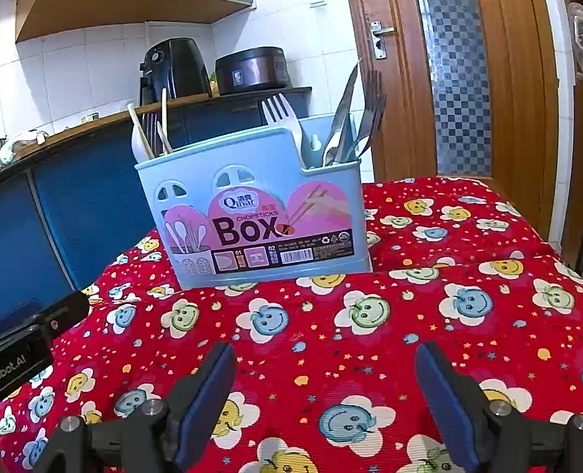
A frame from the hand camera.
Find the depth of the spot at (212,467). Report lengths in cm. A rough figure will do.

Approximately 12 cm.

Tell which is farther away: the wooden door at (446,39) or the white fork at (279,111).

The wooden door.

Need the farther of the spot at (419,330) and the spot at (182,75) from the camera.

The spot at (182,75).

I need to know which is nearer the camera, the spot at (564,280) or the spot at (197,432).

The spot at (197,432).

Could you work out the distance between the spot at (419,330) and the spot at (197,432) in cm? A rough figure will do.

Approximately 15 cm.

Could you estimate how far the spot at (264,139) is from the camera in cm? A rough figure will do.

Approximately 22 cm.

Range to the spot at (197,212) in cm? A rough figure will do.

Approximately 25 cm.

